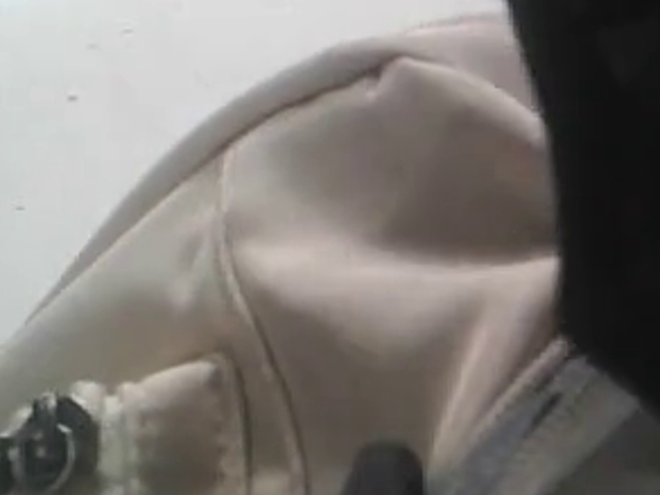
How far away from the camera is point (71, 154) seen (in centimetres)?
39.0

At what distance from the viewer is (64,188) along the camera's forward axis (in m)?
0.380

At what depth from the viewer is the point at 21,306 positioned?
0.350 meters

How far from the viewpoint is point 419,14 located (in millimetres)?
484

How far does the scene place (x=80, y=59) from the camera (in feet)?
1.363

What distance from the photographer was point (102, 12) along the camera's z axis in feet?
1.417

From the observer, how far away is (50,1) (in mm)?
427

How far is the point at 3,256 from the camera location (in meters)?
0.360

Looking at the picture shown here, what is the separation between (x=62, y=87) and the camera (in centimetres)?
40.5
